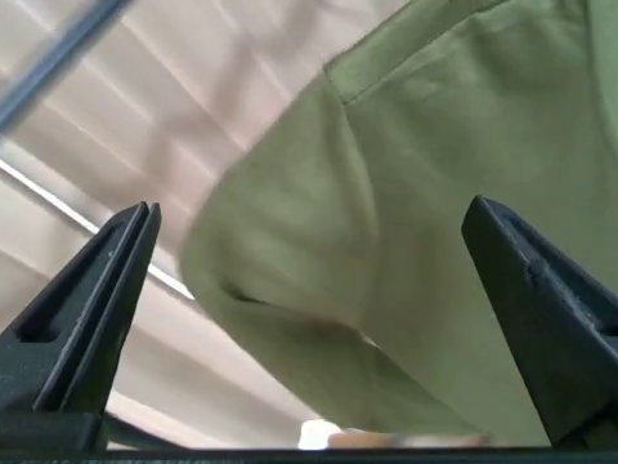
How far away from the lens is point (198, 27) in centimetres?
62.2

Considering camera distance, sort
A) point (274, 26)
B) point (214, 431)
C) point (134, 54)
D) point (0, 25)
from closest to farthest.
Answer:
1. point (0, 25)
2. point (134, 54)
3. point (274, 26)
4. point (214, 431)

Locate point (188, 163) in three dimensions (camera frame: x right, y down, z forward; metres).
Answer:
(-0.195, -0.113, 0.669)

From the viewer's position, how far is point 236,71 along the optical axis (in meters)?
0.68

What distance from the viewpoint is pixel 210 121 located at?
724 millimetres

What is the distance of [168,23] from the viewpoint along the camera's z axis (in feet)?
2.00

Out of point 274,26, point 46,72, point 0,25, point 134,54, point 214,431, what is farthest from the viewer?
point 214,431

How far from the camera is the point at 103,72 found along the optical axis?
0.55m

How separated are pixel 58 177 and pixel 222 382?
1.918ft

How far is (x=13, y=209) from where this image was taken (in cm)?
55.0

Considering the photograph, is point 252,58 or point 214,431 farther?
point 214,431

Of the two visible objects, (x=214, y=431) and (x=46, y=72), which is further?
(x=214, y=431)

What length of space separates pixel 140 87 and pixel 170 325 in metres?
0.43

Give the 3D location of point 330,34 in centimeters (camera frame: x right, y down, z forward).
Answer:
(3.7, -36.2, 76.9)

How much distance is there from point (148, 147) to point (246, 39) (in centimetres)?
22.7

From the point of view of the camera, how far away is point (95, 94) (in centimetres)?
57.1

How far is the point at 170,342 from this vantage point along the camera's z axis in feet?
2.70

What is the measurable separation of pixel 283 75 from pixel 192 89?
0.15 m

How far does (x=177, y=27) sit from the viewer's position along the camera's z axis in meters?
0.62

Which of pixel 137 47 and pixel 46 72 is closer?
pixel 46 72

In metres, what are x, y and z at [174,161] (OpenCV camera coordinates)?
(-0.217, -0.115, 0.665)

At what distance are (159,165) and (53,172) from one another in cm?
15.9

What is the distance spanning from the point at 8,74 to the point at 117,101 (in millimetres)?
142
